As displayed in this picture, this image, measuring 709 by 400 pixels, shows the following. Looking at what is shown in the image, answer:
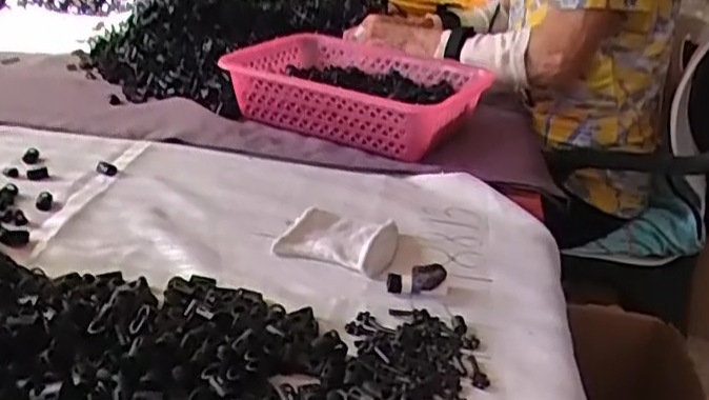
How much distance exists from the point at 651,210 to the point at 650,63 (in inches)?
8.61

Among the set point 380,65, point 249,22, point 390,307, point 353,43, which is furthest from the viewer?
point 249,22

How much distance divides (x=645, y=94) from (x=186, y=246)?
1.419 ft

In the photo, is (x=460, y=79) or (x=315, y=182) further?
(x=460, y=79)

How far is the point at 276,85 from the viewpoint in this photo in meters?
0.76

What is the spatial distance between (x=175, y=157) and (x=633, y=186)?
48.2cm

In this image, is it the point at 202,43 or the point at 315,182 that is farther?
the point at 202,43

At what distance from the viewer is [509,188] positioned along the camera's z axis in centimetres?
62.3

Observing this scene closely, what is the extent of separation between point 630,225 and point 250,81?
45.7 cm

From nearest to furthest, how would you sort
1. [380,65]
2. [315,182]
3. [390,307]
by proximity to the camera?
[390,307] < [315,182] < [380,65]

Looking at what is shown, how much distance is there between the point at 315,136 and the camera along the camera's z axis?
2.501ft

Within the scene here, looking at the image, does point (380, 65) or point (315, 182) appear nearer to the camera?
point (315, 182)

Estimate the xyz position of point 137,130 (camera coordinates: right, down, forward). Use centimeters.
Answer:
(-25.2, -8.1, 79.0)

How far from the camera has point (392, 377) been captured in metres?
0.44

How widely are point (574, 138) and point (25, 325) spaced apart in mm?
532

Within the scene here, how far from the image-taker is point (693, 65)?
1.896 ft

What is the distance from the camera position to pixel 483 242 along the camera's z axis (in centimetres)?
57.3

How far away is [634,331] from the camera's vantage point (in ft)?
2.43

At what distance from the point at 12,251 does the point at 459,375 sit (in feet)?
1.19

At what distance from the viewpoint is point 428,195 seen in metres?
0.64

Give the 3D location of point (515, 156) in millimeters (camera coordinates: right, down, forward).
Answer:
(160, -43, 673)

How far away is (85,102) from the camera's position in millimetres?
840

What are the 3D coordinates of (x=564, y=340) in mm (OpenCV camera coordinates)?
(145, 97, 470)
